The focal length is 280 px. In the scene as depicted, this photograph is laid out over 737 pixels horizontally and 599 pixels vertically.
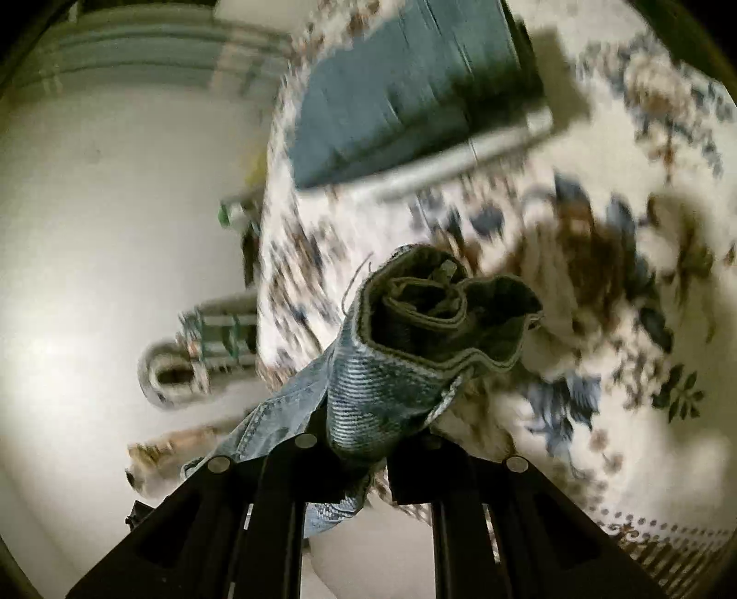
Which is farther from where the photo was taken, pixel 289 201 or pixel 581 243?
pixel 289 201

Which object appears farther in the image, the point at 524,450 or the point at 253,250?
the point at 253,250

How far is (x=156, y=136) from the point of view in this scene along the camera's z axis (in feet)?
4.563

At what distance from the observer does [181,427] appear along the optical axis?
177.1 cm

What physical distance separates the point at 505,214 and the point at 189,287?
6.832ft

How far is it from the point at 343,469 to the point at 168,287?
2150mm

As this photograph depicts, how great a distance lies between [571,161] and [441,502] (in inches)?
15.16

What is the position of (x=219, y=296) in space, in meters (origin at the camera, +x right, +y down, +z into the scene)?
(-1.105, -0.169, 1.982)

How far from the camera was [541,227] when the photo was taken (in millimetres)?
294

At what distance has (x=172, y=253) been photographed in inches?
65.87

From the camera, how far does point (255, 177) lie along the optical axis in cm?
187.4

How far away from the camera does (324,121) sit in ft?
0.948

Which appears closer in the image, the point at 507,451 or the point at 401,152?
the point at 401,152

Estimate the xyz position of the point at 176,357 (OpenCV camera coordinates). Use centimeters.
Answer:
(-123.4, 25.6, 156.5)

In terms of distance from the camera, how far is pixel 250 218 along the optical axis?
175.1cm

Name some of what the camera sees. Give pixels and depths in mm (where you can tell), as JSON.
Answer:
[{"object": "pants", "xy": [415, 360]}, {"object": "floral blanket", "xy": [599, 277], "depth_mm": 239}, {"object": "folded dark blue garment", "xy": [406, 92], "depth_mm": 187}]

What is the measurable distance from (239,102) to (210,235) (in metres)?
1.197

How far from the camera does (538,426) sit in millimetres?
298
